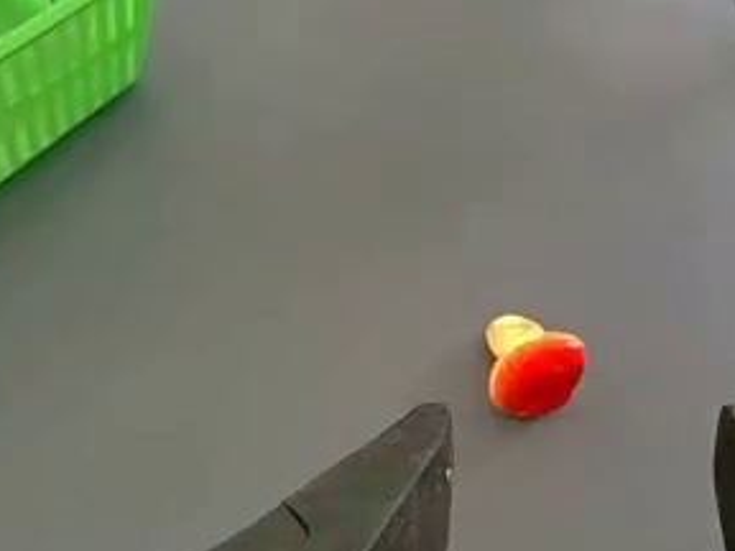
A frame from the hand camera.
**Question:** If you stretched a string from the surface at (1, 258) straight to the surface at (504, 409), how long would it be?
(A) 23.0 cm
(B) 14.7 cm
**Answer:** B

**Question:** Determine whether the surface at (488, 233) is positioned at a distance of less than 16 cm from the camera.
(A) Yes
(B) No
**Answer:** B

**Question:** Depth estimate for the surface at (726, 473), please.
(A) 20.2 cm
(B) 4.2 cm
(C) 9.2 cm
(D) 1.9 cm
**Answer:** C

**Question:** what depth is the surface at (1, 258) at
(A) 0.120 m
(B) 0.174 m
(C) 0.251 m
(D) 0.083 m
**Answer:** C

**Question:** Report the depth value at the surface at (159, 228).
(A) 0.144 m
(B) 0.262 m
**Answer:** B

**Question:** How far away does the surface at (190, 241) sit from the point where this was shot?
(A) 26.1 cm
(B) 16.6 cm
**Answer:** A

